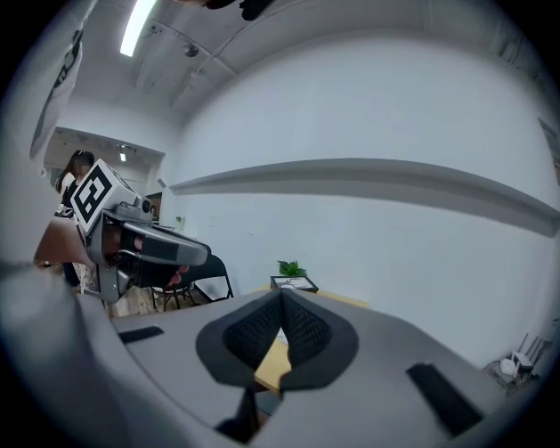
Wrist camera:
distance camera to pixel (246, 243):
115 centimeters
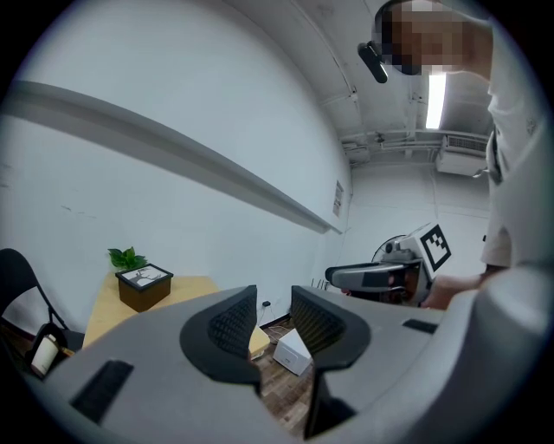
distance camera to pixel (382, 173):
239 centimeters
